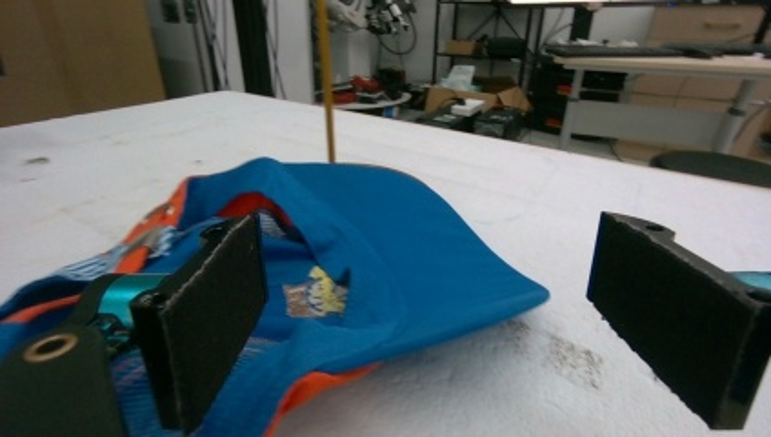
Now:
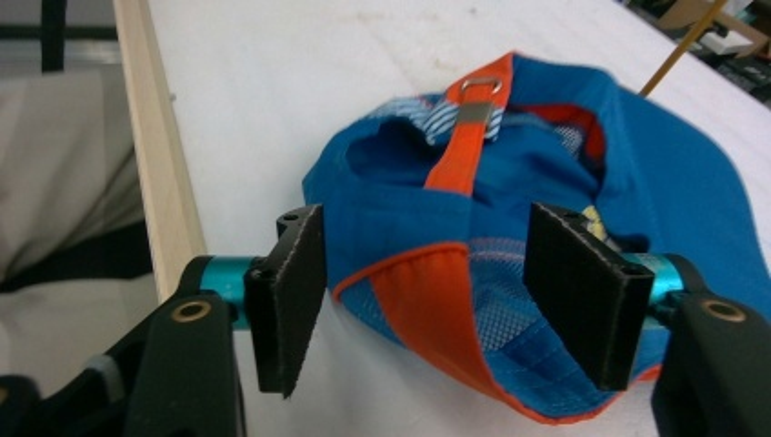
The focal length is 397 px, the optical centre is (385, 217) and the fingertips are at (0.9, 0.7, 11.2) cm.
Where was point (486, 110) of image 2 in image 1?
[149, 234]
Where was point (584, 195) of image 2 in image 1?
[305, 260]
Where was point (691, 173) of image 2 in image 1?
[391, 198]
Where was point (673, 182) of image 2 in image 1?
[379, 212]
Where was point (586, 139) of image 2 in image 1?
[275, 215]
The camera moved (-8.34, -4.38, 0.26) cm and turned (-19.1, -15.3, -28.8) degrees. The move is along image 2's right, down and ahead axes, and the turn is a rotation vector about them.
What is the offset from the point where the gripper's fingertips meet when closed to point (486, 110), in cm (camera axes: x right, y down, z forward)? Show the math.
In image 1: (149, 234)
Lens distortion: small
Without the rotation = (149, 234) rotated by (19.1, 15.3, 28.8) degrees = (311, 19)
Disparity in x = 311 − 486 = -175 px
Pixels from centre = 311 − 385 = -74 px
Depth = (focal length × move right − pixels from centre × move ahead) / disparity = (397 × (-8.34) − (-74) × 0.26) / (-175) = (-3310.98 − (-19.24)) / (-175) = -3291.74 / (-175) = 18.8 cm
Right of the camera = (x − centre x) × depth / focal length = (486 − 385) × 18.8 / 397 = 4.8 cm
Down from the camera = (y − centre y) × depth / focal length = (110 − 217) × 18.8 / 397 = -5.1 cm
Offset = (right, down, depth) − fingertips = (4.8, -5.1, 18.8) − (0.9, 0.7, 11.2) = (3.9, -5.8, 7.6) cm
Between the fingers? no
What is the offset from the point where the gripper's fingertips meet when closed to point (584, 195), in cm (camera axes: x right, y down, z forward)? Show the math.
In image 1: (305, 260)
Lens distortion: small
Without the rotation = (305, 260) rotated by (19.1, 15.3, 28.8) degrees = (430, 113)
Disparity in x = 430 − 584 = -154 px
Pixels from centre = 430 − 385 = 45 px
Depth = (focal length × move right − pixels from centre × move ahead) / disparity = (397 × (-8.34) − 45 × 0.26) / (-154) = (-3310.98 − 11.7) / (-154) = -3322.68 / (-154) = 21.6 cm
Right of the camera = (x − centre x) × depth / focal length = (584 − 385) × 21.6 / 397 = 10.8 cm
Down from the camera = (y − centre y) × depth / focal length = (195 − 217) × 21.6 / 397 = -1.2 cm
Offset = (right, down, depth) − fingertips = (10.8, -1.2, 21.6) − (0.9, 0.7, 11.2) = (9.9, -1.9, 10.4) cm
Between the fingers? no
